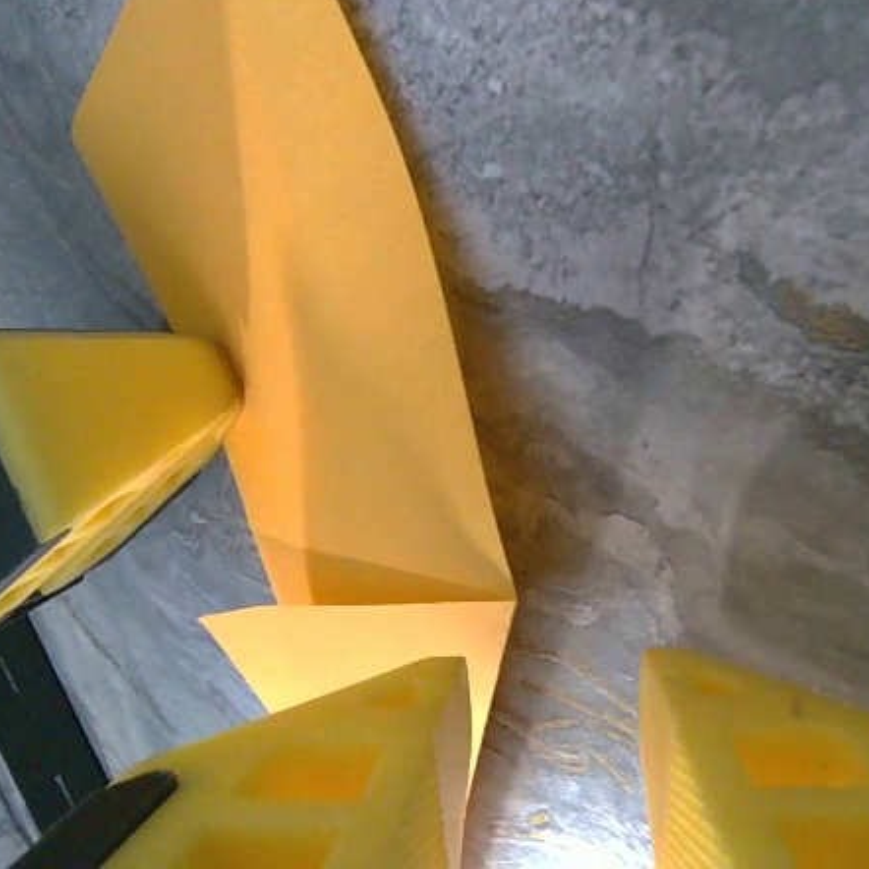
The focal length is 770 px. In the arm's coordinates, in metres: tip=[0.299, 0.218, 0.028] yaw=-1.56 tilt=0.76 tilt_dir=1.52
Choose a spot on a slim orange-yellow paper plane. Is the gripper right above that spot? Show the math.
Slim orange-yellow paper plane: at (232, 130)
Spot straight below the gripper: (621, 636)
Gap right in the image ≈ -0.073 m
Gap up in the image ≈ 0.062 m
Image right, in the arm's axes = (cos(yaw), sin(yaw)) = (cos(-1.56), sin(-1.56)) = (0.011, -1.000)
Image up, in the arm's axes = (-sin(yaw), cos(yaw)) = (1.000, 0.011)
Move = gap right · image right + gap up · image up = -0.073 · (0.011, -1.000) + 0.062 · (1.000, 0.011) = (0.061, 0.074) m
Goal = tip + move = (0.299, 0.218) + (0.061, 0.074) = (0.360, 0.292) m
Distance to move = √(0.061² + 0.074²) = 0.096 m
Lined up (within 0.02 m)? 0.096 ≥ 0.02, so no
